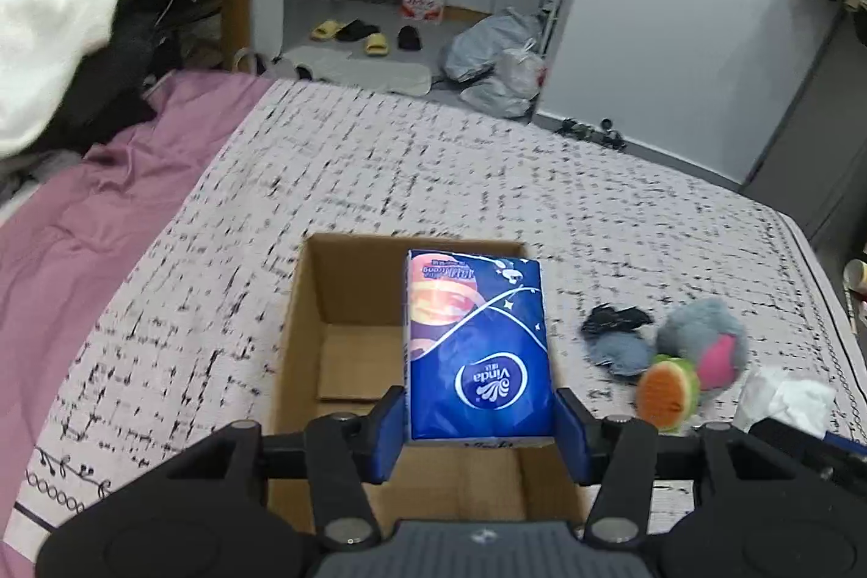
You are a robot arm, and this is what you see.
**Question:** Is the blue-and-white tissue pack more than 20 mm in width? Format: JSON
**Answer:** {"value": true}

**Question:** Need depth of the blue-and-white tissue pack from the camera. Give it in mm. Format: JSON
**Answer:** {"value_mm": 144}

